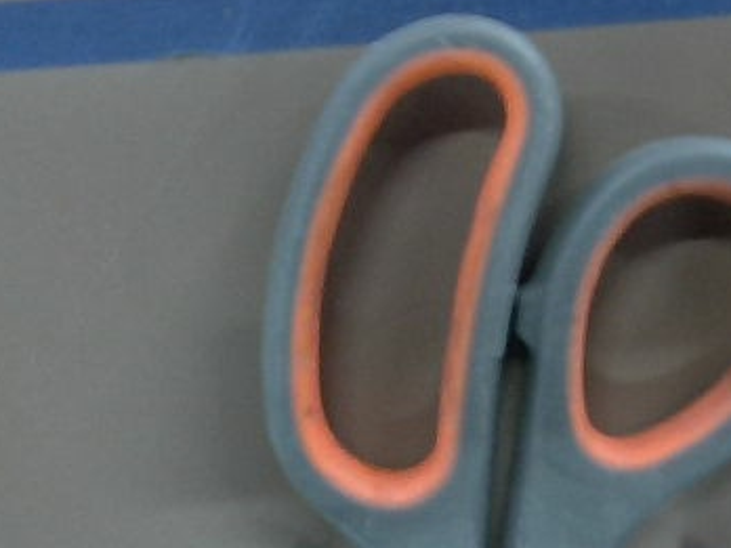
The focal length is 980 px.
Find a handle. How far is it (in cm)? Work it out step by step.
Position in the image: (416, 519)
Edge pixels: (263, 351), (495, 387)
Size in pixels = √((495 − 263)² + (387 − 351)²) = 235 px
Actual size ≈ 3.5 cm
Distance from the camera = focal length × actual size ÷ size in pixels = 980 × 3.5 ÷ 235 = 14.6 cm
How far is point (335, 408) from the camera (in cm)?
14.7
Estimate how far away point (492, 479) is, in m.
0.143
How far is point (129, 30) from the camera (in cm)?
14.2
